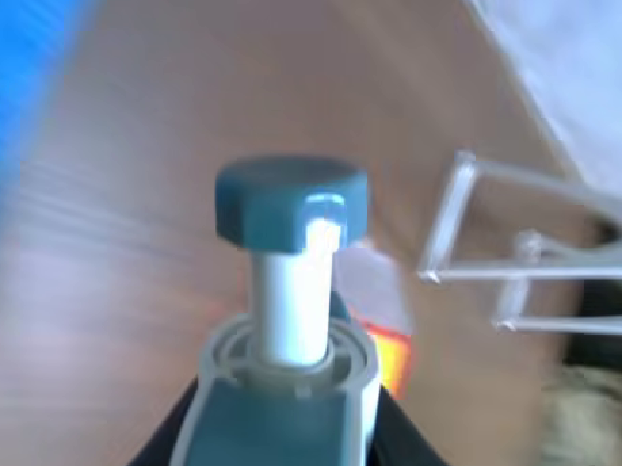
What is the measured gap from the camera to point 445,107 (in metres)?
0.60

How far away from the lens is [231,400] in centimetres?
6.6

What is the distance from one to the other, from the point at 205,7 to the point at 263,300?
0.999 feet

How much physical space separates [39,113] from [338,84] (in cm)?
27.7

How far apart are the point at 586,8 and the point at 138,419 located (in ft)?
2.00

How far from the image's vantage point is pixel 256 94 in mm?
361

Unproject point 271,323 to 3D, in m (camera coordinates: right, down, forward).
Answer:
(-0.006, 0.015, 0.071)

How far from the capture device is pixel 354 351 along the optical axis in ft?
0.26

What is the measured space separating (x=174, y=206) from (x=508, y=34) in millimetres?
489

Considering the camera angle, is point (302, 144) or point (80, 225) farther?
point (302, 144)

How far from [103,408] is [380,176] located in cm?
36.5

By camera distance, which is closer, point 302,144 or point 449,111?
point 302,144

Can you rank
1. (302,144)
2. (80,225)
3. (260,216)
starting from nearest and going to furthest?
1. (260,216)
2. (80,225)
3. (302,144)

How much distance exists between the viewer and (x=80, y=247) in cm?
27.2

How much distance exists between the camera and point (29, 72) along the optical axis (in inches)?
9.16

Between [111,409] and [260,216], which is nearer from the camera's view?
[260,216]

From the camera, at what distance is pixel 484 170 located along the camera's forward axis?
729 mm

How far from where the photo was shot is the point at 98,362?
294 millimetres

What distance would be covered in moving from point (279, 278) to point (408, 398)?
666mm

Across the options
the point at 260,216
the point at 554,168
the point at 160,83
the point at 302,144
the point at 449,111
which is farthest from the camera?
the point at 554,168

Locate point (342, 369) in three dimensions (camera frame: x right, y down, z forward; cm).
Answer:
(0.5, 2.3, 7.6)

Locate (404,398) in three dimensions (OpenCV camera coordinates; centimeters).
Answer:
(13.7, 24.5, 66.3)

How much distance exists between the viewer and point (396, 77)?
0.51m
